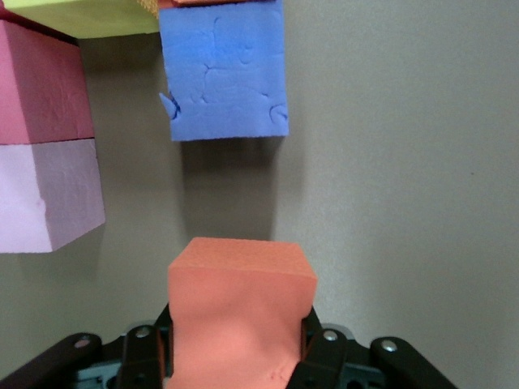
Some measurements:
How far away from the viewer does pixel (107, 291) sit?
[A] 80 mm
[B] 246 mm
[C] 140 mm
[B]
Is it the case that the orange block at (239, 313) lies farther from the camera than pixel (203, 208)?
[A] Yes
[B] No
[B]
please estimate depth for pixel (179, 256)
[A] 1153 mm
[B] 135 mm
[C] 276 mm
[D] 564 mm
[B]
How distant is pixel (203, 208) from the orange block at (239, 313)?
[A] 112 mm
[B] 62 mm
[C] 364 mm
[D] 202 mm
[A]
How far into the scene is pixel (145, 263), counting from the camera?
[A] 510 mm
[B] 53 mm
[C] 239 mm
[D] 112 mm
[C]
